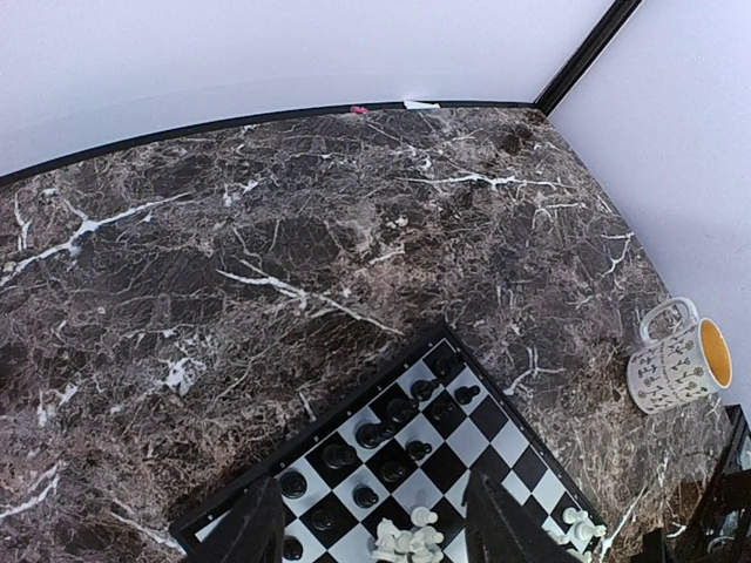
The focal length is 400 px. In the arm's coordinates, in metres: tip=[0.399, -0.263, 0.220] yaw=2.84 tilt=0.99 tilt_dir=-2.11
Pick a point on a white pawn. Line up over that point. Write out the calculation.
White pawn: at (420, 516)
Spot straight below the gripper: (276, 495)
Error right in the picture ~ 0.103 m
Error up in the picture ~ -0.016 m
Picture right, in the arm's axes = (cos(yaw), sin(yaw)) = (cos(2.84), sin(2.84)) = (-0.955, 0.297)
Picture up, in the arm's axes = (-sin(yaw), cos(yaw)) = (-0.297, -0.955)
Move = error right * picture right + error up * picture up = 0.103 * (-0.955, 0.297) + (-0.016) * (-0.297, -0.955) = (-0.094, 0.046) m
New position = tip + move = (0.399, -0.263) + (-0.094, 0.046) = (0.305, -0.217) m
Distance to move = sqrt((-0.094)**2 + 0.046**2) = 0.105 m
Lined up before the move (within 0.02 m)? 0.105 >= 0.02, so no
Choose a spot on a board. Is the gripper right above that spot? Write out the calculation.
Board: at (484, 434)
Spot straight below the gripper: (276, 495)
Error right in the picture ~ 0.168 m
Error up in the picture ~ 0.049 m
Picture right, in the arm's axes = (cos(yaw), sin(yaw)) = (cos(2.84), sin(2.84)) = (-0.955, 0.297)
Picture up, in the arm's axes = (-sin(yaw), cos(yaw)) = (-0.297, -0.955)
Move = error right * picture right + error up * picture up = 0.168 * (-0.955, 0.297) + 0.049 * (-0.297, -0.955) = (-0.175, 0.003) m
New position = tip + move = (0.399, -0.263) + (-0.175, 0.003) = (0.224, -0.260) m
Distance to move = sqrt((-0.175)**2 + 0.003**2) = 0.175 m
Lined up (within 0.02 m)? 0.175 >= 0.02, so no
